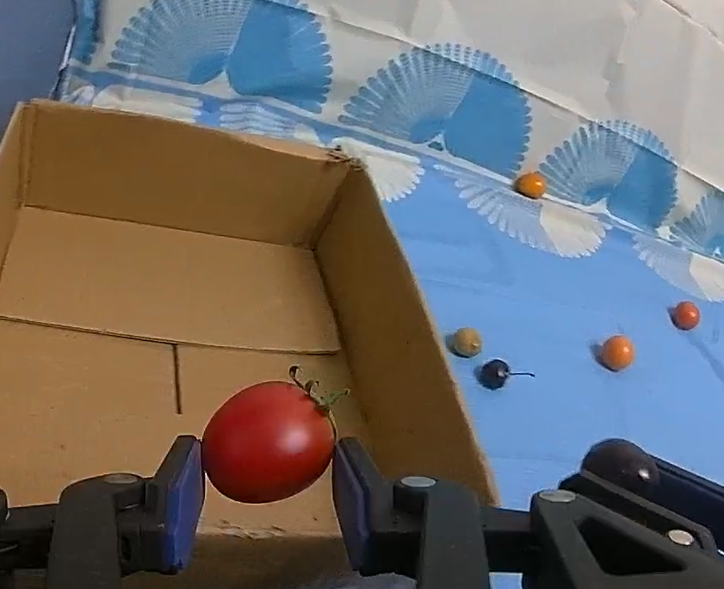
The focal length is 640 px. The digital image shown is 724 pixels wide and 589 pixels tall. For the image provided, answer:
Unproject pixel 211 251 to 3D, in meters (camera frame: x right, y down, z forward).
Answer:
(-0.124, -0.036, 0.519)

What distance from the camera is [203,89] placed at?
73.1 cm

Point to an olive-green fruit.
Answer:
[466,340]

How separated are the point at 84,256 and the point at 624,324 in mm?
601

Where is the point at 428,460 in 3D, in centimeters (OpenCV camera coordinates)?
(4.0, 9.7, 36.8)

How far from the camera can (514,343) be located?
2.058 ft

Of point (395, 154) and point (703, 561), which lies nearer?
point (703, 561)

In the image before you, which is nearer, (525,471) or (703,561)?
(703,561)

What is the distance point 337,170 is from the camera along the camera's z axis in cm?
51.8

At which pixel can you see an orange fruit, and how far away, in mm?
[616, 353], 652 mm

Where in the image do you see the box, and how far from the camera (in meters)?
(401, 274), 0.435 meters

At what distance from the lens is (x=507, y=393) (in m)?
0.569

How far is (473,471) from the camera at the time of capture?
32.4cm

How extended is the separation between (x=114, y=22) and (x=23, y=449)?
533 millimetres

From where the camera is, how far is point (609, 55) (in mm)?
807

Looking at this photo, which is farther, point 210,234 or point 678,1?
point 678,1

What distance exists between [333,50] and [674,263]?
0.601 m

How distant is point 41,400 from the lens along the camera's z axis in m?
0.355

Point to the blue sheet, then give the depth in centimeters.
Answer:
[677, 437], 61.2 centimeters

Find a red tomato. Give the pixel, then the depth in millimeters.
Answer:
(269, 442), 138 millimeters

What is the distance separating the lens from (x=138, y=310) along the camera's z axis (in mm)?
442

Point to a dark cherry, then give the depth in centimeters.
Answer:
[496, 373], 56.0 centimeters

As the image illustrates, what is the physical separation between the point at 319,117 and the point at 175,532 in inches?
28.76
